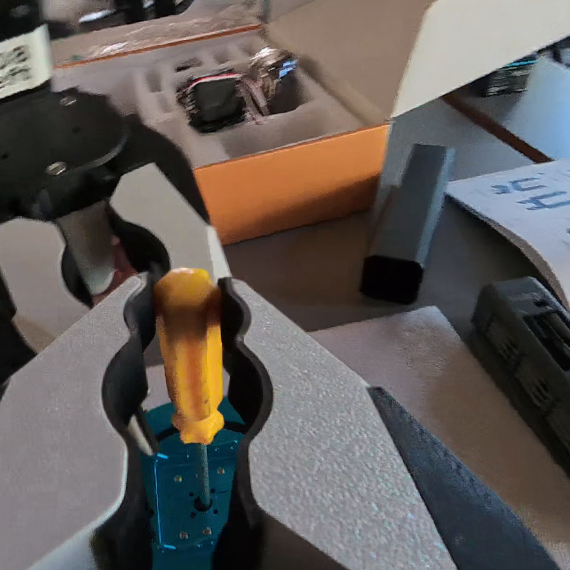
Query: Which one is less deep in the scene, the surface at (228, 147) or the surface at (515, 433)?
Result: The surface at (515, 433)
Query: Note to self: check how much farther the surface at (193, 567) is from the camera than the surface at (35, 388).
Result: 0.111 m
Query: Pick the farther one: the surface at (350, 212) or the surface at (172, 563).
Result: The surface at (350, 212)
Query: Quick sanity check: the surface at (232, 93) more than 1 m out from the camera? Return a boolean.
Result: False
